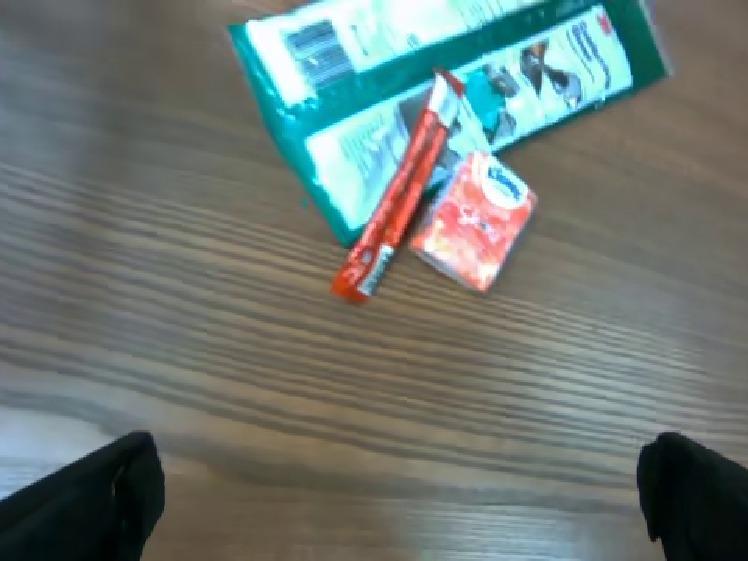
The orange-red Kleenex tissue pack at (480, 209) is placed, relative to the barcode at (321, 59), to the right in this shot.
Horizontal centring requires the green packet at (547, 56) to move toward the left.
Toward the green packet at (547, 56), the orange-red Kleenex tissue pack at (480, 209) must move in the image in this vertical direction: up.
